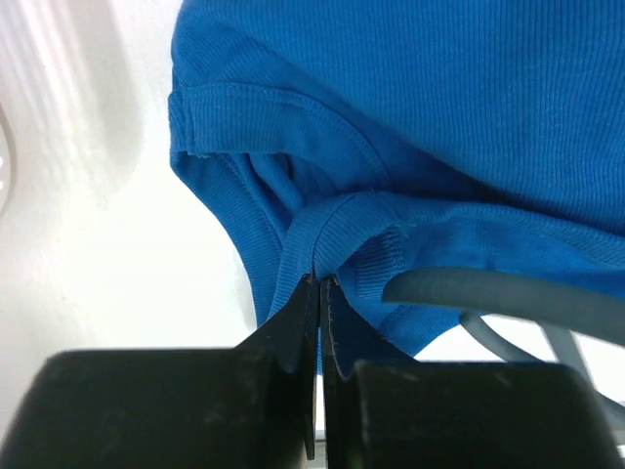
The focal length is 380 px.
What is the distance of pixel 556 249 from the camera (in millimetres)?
155

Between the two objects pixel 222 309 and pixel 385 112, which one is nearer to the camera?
pixel 385 112

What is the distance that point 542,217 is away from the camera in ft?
0.444

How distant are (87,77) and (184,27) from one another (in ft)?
0.230

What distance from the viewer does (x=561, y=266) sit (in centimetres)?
16.0

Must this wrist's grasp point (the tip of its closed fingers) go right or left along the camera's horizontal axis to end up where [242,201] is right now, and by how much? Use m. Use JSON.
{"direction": "left", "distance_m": 0.035}

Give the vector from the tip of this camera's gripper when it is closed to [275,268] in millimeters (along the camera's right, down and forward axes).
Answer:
(-21, -3, 33)

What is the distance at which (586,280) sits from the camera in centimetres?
16.1

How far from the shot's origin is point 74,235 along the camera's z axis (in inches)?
7.67

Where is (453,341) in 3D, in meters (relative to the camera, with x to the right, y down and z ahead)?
(0.072, 0.057, 0.202)

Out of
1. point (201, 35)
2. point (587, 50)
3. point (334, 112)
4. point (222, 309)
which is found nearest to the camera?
point (587, 50)

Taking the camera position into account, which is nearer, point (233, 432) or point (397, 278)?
point (233, 432)

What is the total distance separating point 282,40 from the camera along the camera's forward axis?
12.0cm

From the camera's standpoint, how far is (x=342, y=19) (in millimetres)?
118

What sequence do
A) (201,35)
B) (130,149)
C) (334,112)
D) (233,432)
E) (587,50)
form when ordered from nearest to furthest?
(233,432) < (587,50) < (201,35) < (334,112) < (130,149)

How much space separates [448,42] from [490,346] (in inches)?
5.69

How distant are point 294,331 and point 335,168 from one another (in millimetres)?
91

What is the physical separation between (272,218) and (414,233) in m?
0.061

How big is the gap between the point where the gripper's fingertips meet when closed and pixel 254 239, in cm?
4.7

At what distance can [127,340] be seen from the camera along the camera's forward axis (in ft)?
0.701

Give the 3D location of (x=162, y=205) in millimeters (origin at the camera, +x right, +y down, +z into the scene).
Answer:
(-76, -14, 187)

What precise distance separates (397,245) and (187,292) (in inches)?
4.52

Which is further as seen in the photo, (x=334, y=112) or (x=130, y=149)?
(x=130, y=149)

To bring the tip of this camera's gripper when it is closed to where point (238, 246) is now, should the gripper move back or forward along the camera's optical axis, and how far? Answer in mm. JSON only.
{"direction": "forward", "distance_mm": 33}

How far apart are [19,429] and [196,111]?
126 mm

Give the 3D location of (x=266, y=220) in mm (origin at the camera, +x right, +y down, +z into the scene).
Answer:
(-24, -7, 176)

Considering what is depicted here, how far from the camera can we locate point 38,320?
21.3cm
